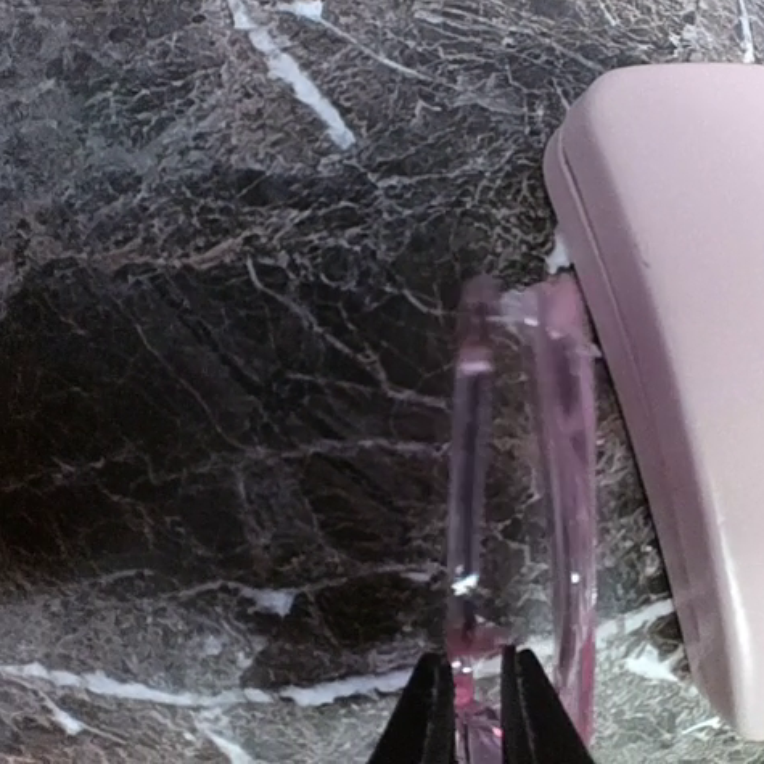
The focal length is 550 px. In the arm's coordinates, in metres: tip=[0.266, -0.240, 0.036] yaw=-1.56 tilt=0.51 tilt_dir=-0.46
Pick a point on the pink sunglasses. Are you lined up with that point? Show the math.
Pink sunglasses: at (568, 476)
Where the gripper would land: (451, 623)
Gap right in the image ≈ 0.027 m
Gap up in the image ≈ 0.033 m
Image right, in the arm's axes = (cos(yaw), sin(yaw)) = (cos(-1.56), sin(-1.56)) = (0.011, -1.000)
Image up, in the arm's axes = (-sin(yaw), cos(yaw)) = (1.000, 0.011)
Move = gap right × image right + gap up × image up = 0.027 × (0.011, -1.000) + 0.033 × (1.000, 0.011) = (0.033, -0.027) m
Target = tip + move = (0.266, -0.240) + (0.033, -0.027) = (0.299, -0.267) m
Length of the move = √(0.033² + (-0.027)²) = 0.043 m
Lined up (within 0.02 m)? 0.043 ≥ 0.02, so no
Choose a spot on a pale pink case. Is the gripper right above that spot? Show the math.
Pale pink case: at (737, 362)
Where the gripper would land: (451, 623)
Gap right in the image ≈ 0.051 m
Gap up in the image ≈ 0.056 m
Image right, in the arm's axes = (cos(yaw), sin(yaw)) = (cos(-1.56), sin(-1.56)) = (0.011, -1.000)
Image up, in the arm's axes = (-sin(yaw), cos(yaw)) = (1.000, 0.011)
Move = gap right × image right + gap up × image up = 0.051 × (0.011, -1.000) + 0.056 × (1.000, 0.011) = (0.057, -0.050) m
Target = tip + move = (0.266, -0.240) + (0.057, -0.050) = (0.323, -0.290) m
Length of the move = √(0.057² + (-0.050)²) = 0.076 m
Lined up (within 0.02 m)? 0.076 ≥ 0.02, so no
